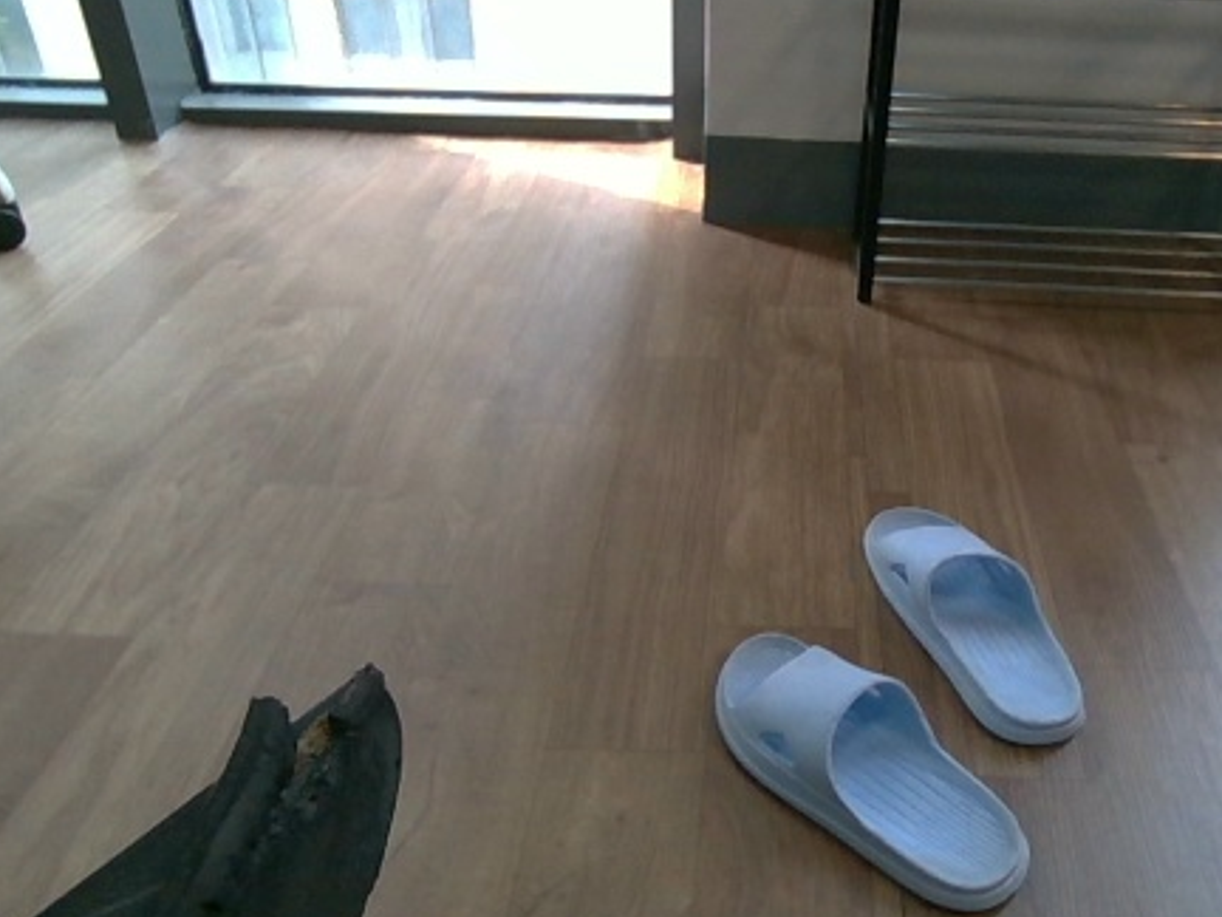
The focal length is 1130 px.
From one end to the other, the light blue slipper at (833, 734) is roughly 23.4 cm.
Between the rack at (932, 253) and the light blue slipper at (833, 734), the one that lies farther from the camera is the rack.
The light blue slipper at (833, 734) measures 9.7 cm across.
